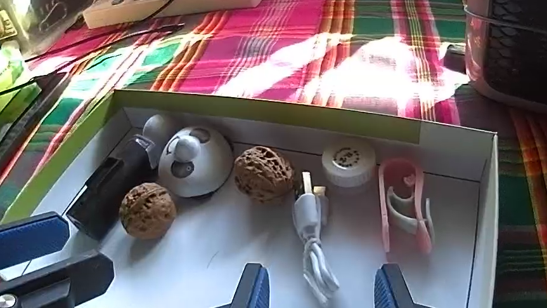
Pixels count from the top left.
Which way would a fan aimed from the white panda gadget at the pink clip push the air, left or right as seen by the camera? Right
Pulling a string tight with the pink clip as the anchor and the white panda gadget as the far end, which way does it stretch in the image, right or left? Left
